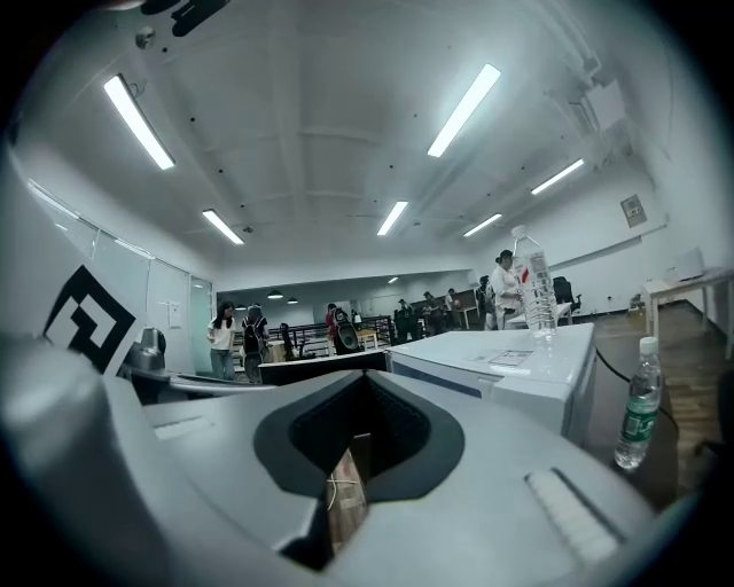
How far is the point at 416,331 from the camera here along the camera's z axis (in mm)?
3648

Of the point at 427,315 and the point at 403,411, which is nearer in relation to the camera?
the point at 403,411

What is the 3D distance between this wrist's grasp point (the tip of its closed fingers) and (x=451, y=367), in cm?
22.8

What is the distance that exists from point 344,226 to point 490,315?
401.7 centimetres

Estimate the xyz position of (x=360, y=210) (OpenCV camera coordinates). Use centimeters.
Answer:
(-21.1, -194.6, 410.5)

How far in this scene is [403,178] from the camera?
317.5cm

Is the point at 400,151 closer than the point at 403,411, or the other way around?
the point at 403,411

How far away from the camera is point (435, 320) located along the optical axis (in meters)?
4.452

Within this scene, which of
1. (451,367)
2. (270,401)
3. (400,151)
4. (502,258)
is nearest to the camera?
(270,401)

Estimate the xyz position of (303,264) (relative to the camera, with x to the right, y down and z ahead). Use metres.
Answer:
(-1.728, -0.641, 4.382)

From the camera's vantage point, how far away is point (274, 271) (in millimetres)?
4221

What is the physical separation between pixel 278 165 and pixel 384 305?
4.232 metres

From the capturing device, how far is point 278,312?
4.530m

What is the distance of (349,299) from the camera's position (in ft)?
16.215

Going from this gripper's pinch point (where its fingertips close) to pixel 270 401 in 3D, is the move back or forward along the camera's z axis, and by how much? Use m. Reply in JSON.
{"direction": "back", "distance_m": 0.043}

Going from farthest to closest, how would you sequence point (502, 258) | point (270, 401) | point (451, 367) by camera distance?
1. point (502, 258)
2. point (451, 367)
3. point (270, 401)

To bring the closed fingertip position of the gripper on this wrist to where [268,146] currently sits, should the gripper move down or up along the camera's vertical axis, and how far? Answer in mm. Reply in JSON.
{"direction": "up", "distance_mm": 2314}

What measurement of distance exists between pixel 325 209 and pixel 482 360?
4364 mm

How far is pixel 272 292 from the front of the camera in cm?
455.3

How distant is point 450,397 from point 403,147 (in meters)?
3.462

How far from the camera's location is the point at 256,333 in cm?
253.0

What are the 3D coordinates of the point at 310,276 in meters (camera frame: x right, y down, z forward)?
(-1.524, -0.305, 4.360)

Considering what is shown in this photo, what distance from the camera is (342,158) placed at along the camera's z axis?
2625 mm

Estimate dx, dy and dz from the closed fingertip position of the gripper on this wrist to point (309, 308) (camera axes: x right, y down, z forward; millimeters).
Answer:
(-1678, 519, 4607)

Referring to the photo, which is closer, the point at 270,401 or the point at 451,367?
the point at 270,401

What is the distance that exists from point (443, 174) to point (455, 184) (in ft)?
1.511

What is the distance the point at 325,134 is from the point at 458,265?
196.50 inches
